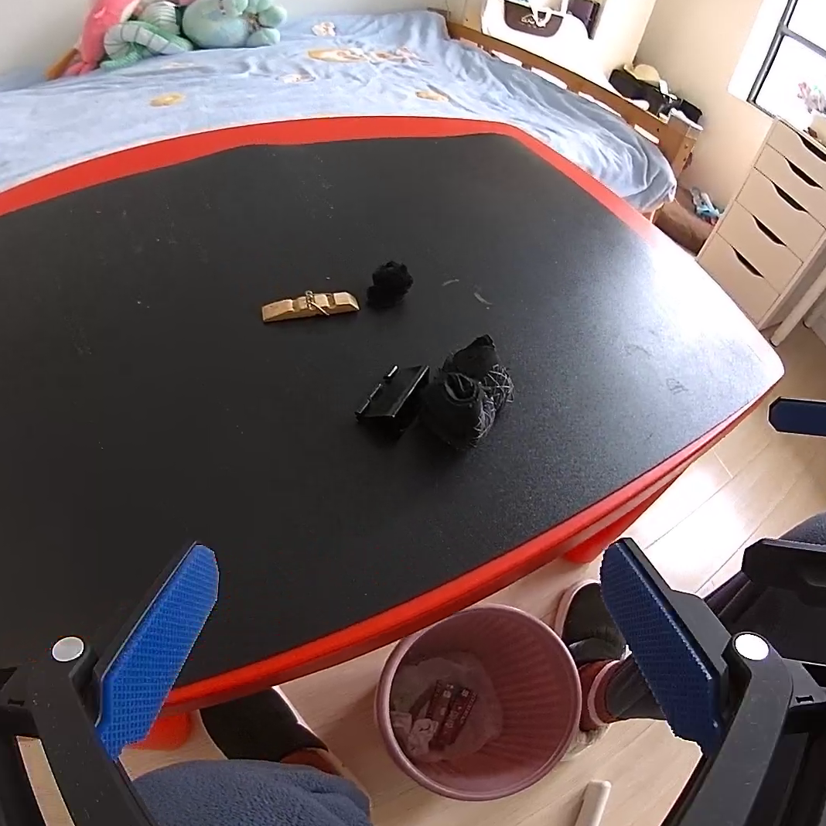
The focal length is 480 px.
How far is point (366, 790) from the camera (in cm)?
47.7
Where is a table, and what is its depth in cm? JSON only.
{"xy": [95, 435], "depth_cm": 21.0}
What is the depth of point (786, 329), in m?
1.252
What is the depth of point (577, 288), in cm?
35.5
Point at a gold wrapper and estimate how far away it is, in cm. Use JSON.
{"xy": [312, 305], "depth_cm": 27.7}
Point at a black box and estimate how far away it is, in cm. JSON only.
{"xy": [394, 401], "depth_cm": 24.0}
